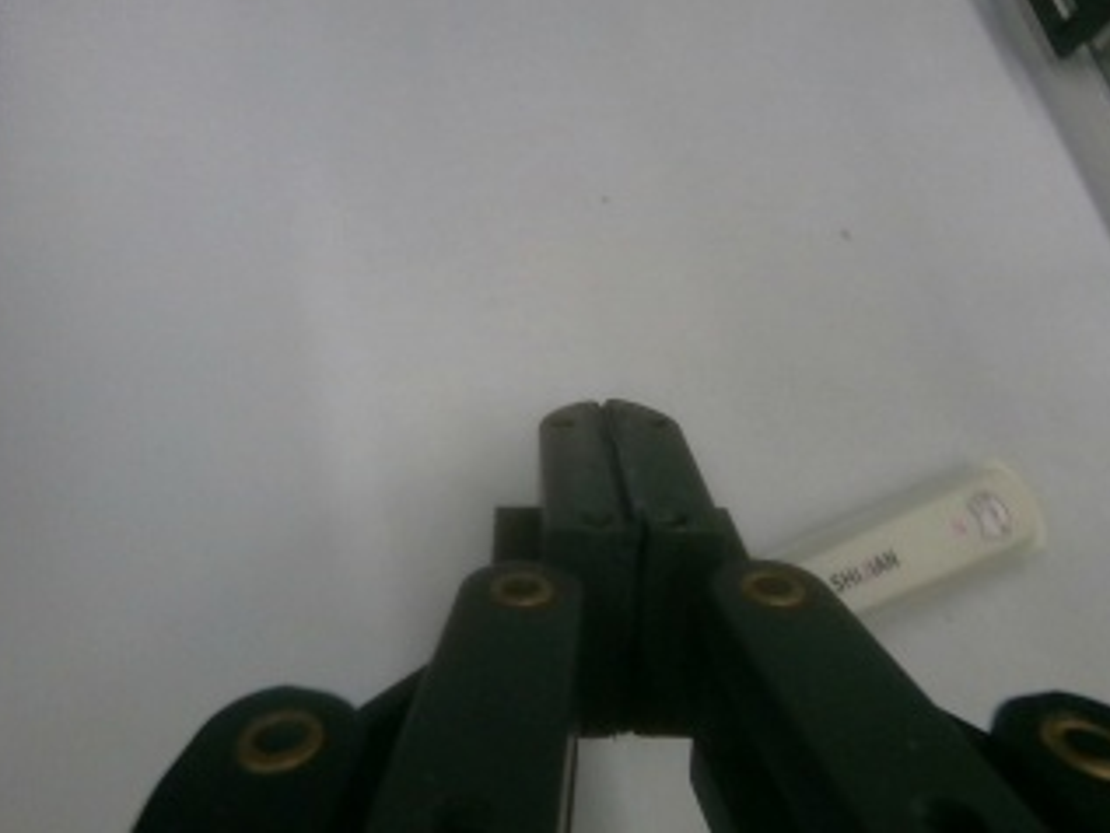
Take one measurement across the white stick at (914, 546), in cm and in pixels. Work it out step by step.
Physical size ≈ 1.3 cm
Edge pixels: (895, 498), (929, 582)
Apparent size = sqrt((929 - 895)^2 + (582 - 498)^2) = 91 px
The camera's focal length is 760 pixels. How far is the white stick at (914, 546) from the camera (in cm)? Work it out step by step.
Distance from the camera = focal length * physical size / apparent size = 760 * 1.3 / 91 = 10.9 cm
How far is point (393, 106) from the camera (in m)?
0.136
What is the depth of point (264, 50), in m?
0.137
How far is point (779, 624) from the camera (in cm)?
6.3
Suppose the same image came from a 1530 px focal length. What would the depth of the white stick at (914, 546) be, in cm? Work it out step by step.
Distance from the camera = focal length * physical size / apparent size = 1530 * 1.3 / 91 = 21.9 cm
